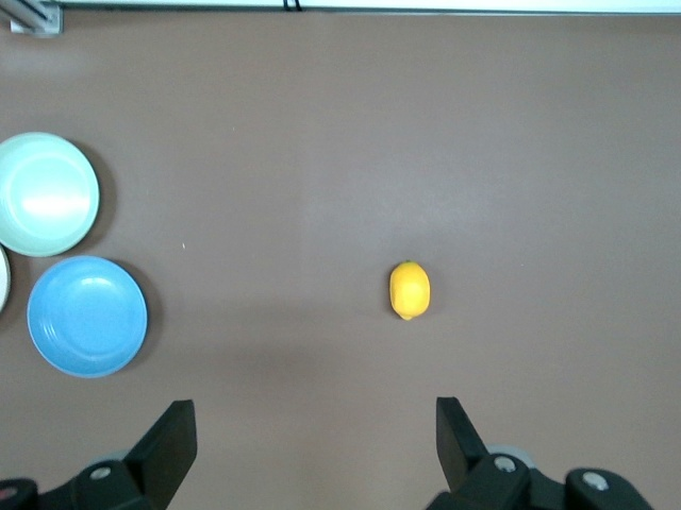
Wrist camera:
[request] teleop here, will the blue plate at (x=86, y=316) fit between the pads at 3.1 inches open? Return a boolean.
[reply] false
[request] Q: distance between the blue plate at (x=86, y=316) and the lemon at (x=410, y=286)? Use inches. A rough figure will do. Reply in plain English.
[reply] I get 21 inches.
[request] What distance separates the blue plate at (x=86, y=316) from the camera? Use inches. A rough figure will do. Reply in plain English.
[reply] Roughly 27 inches.
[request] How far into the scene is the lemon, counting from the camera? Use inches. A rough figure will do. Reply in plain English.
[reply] Roughly 25 inches from the viewpoint.
